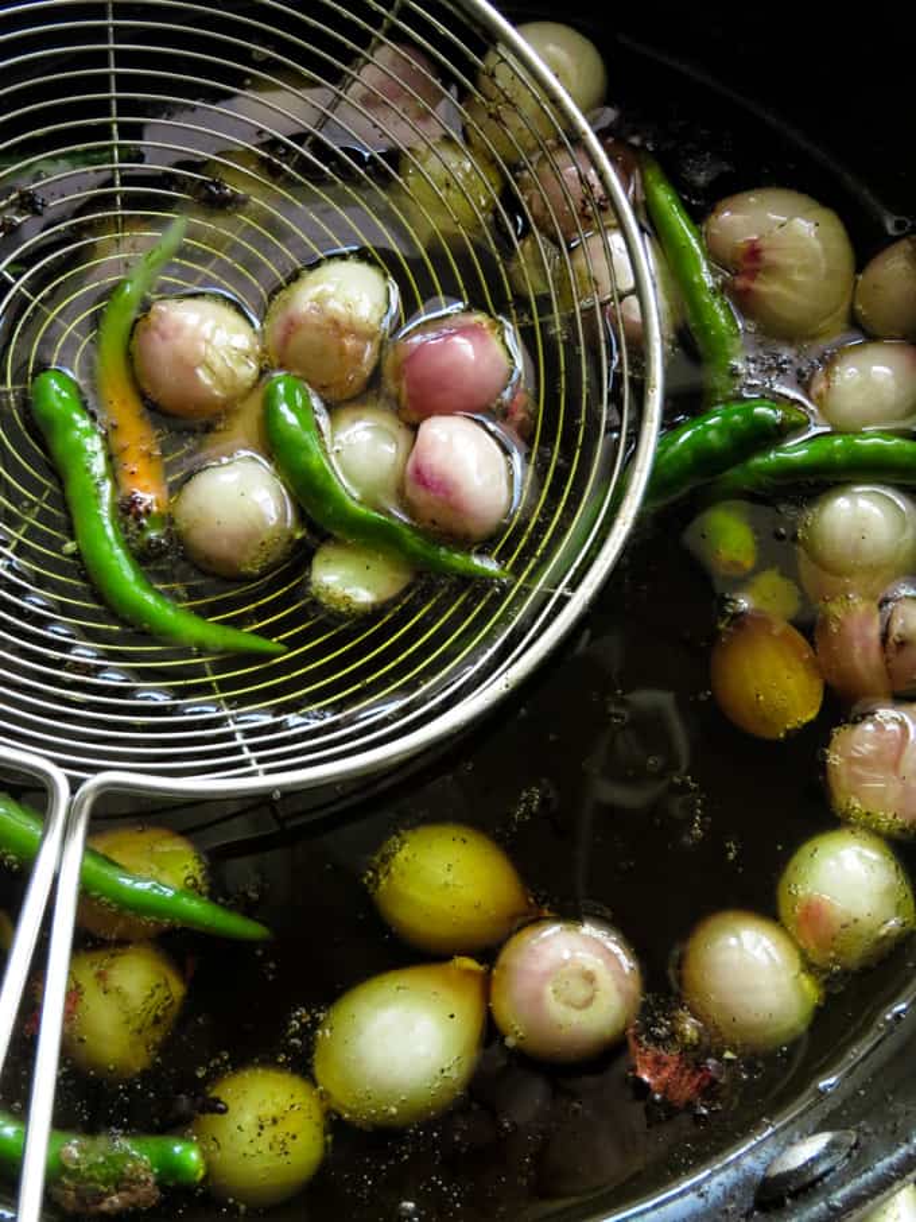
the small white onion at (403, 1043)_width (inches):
1
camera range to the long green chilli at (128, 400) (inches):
12
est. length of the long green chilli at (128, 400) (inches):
2
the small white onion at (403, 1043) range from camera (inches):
11
